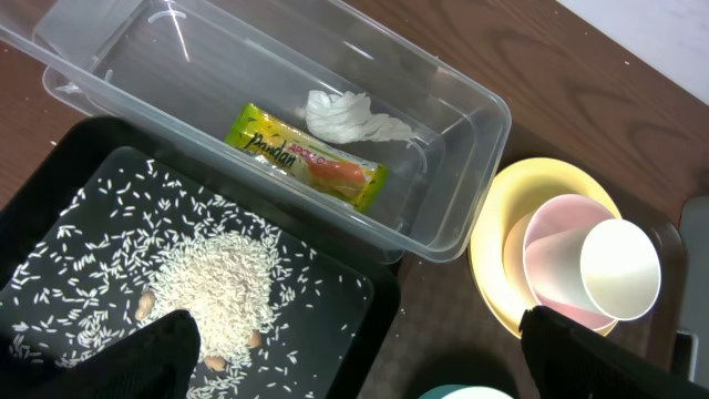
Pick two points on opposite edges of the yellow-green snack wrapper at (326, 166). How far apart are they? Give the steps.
True size: about 13.2 cm
Edges: (235, 122), (377, 191)
Size in pixels = sqrt((377 - 235)^2 + (191 - 122)^2) = 158 px
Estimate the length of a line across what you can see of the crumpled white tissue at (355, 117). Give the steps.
True size: about 8.5 cm
Edges: (304, 116), (400, 119)
Size in pixels = sqrt((400 - 304)^2 + (119 - 116)^2) = 96 px
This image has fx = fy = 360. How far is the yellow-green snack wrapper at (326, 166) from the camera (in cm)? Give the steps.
Distance = focal length * true size / size in pixels = 360 * 13.2 / 158 = 30.1 cm
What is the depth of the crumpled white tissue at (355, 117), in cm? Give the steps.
Distance = focal length * true size / size in pixels = 360 * 8.5 / 96 = 31.9 cm
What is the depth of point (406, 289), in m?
0.32
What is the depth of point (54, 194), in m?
0.27
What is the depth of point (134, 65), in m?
0.30
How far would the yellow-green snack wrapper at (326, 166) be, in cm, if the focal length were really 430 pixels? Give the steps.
Distance = focal length * true size / size in pixels = 430 * 13.2 / 158 = 35.9 cm
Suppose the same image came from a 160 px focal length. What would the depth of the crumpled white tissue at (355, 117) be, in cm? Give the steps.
Distance = focal length * true size / size in pixels = 160 * 8.5 / 96 = 14.2 cm
